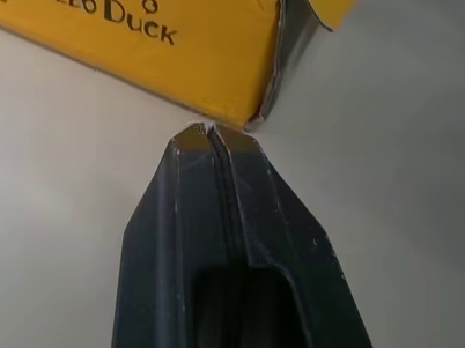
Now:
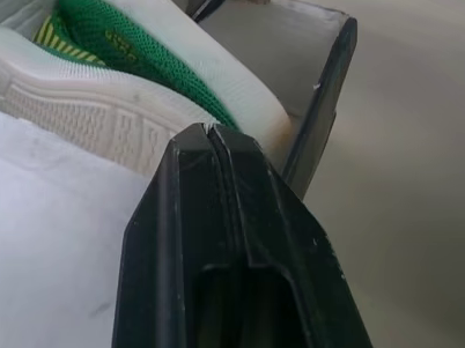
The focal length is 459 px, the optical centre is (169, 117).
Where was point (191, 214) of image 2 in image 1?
on the gripper
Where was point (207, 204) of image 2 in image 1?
on the gripper
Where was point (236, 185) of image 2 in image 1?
on the gripper
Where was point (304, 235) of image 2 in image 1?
on the gripper
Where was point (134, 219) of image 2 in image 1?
on the gripper
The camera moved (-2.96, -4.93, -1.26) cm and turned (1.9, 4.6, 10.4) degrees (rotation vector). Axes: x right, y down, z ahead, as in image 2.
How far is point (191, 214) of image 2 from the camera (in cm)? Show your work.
Match in image 1: it moves with the camera, so can't triangulate
Depth ~ 6.3 cm
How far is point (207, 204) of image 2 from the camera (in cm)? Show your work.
Match in image 1: it moves with the camera, so can't triangulate
Depth ~ 6.5 cm
